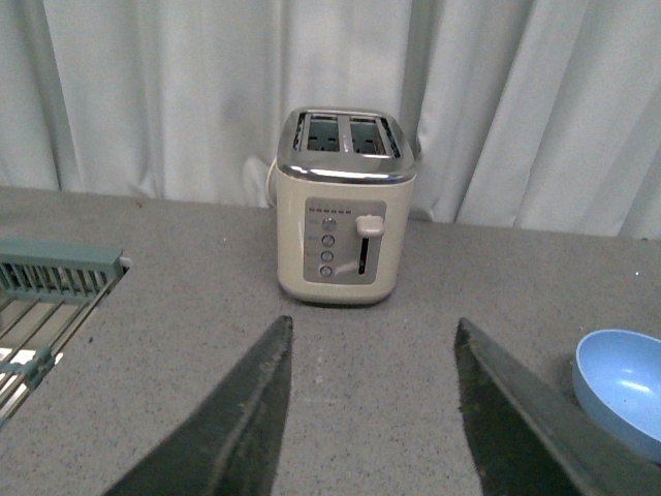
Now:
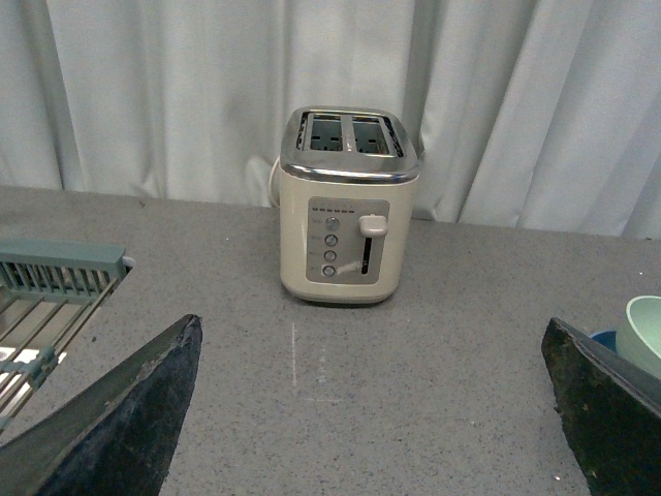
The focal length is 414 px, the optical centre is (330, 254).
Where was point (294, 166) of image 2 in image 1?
[291, 167]
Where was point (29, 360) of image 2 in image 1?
[25, 361]
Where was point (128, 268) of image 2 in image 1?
[125, 268]
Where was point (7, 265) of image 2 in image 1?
[4, 265]
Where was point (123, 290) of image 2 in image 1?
[120, 291]
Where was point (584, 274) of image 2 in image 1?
[580, 274]
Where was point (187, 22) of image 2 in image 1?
[184, 22]
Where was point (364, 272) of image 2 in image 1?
[361, 272]
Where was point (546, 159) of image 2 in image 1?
[543, 159]
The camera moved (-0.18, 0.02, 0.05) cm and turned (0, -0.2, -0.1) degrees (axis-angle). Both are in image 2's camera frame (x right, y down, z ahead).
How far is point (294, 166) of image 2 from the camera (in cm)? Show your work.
Same point in image 1: (291, 167)
Lens distortion: small
Without the rotation = (291, 167) rotated by (0, 0.2, 0.1) degrees = (293, 167)
Shift in x = 293 - 294 = -1 px, too small to triangulate
Depth by eye ≈ 41.6 cm
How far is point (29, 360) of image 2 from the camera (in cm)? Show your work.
Same point in image 1: (25, 361)
Lens distortion: small
Without the rotation = (25, 361) rotated by (0, 0.2, 0.1) degrees = (27, 360)
Shift in x = 27 - 29 = -2 px, too small to triangulate
Depth by eye ≈ 48.0 cm
